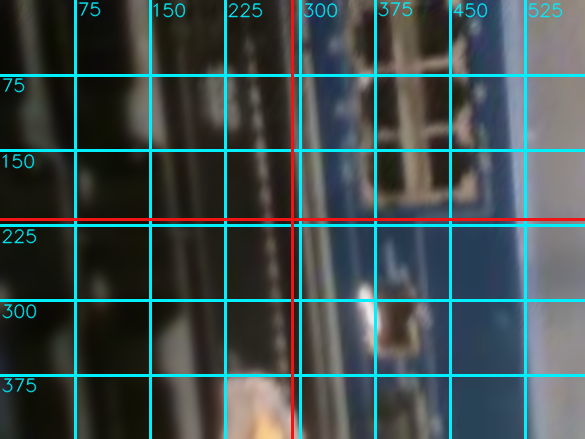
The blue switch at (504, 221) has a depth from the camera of 25.0 centimetres.
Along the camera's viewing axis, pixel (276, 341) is 26.1 centimetres out.
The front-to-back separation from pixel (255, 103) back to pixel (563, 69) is 3.9 centimetres.
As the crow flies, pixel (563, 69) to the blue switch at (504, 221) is 6.3 centimetres.
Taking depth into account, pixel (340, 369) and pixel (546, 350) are 4.7 centimetres apart.
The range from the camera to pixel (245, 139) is 25.8 centimetres.
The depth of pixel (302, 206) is 25.9 centimetres.
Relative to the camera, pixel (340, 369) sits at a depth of 26.6 centimetres.
